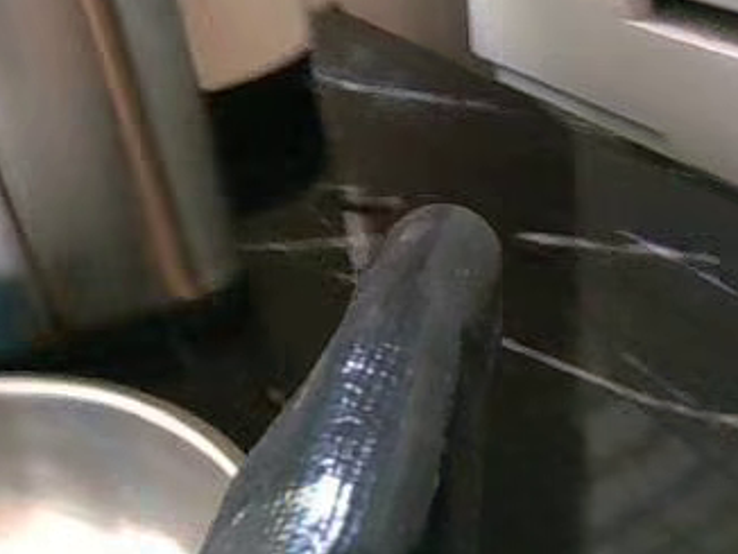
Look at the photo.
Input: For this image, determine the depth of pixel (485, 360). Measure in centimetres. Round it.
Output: 8
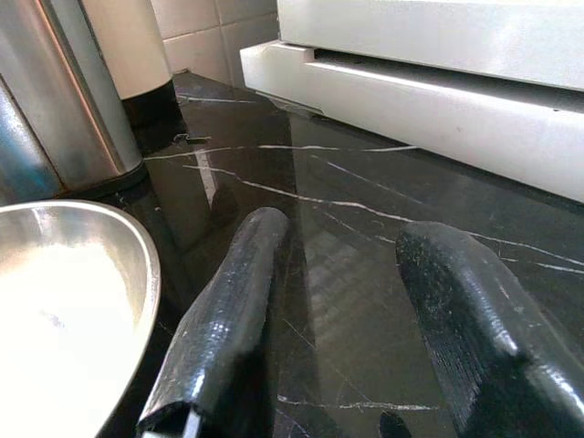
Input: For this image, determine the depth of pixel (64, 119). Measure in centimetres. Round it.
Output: 23
